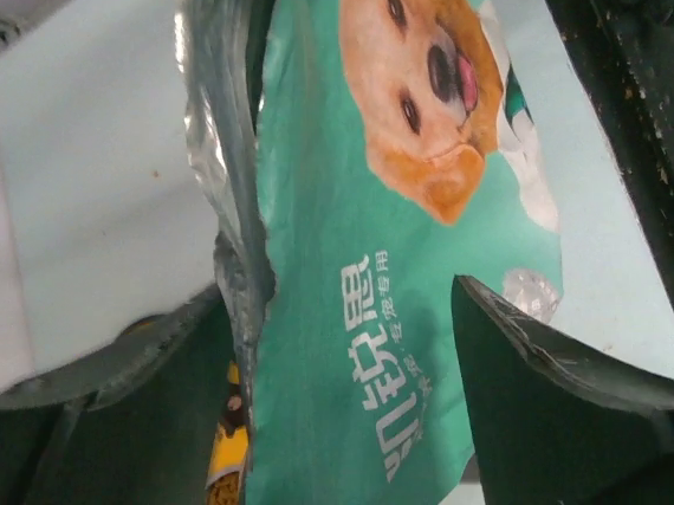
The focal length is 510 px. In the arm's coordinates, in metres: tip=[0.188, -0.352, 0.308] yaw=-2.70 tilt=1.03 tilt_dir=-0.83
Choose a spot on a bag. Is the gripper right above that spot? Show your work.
Bag: pixel (404, 200)
Spot straight below the gripper: (345, 286)
Offset right in the image ≈ 0.011 m
Offset up in the image ≈ 0.027 m
Image right, in the arm's axes = (cos(yaw), sin(yaw)) = (cos(-2.70), sin(-2.70)) = (-0.904, -0.427)
Image up, in the arm's axes = (-sin(yaw), cos(yaw)) = (0.427, -0.904)
Move = offset right × image right + offset up × image up = 0.011 × (-0.904, -0.427) + 0.027 × (0.427, -0.904) = (0.002, -0.029) m
Goal = tip + move = (0.188, -0.352) + (0.002, -0.029) = (0.190, -0.381) m
Length of the move = √(0.002² + (-0.029)²) = 0.029 m
Lined up (within 0.02 m)? 0.029 ≥ 0.02, so no
